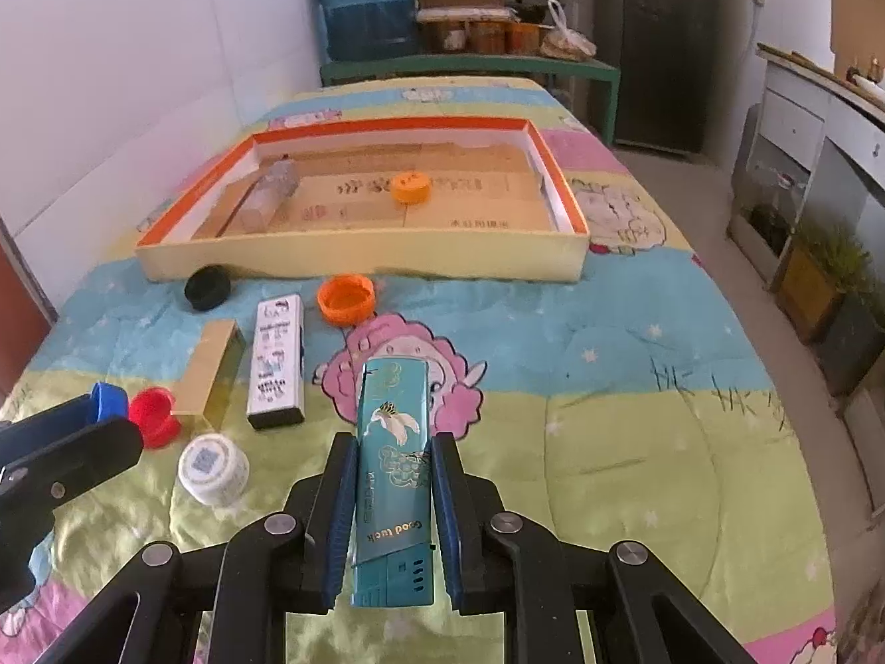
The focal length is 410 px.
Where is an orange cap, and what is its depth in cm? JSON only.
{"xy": [409, 188], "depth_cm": 28.8}
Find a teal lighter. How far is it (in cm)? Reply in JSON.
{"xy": [391, 568], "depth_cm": 10.1}
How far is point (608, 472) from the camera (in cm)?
14.4
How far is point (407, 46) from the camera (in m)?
0.886
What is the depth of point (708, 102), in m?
1.408
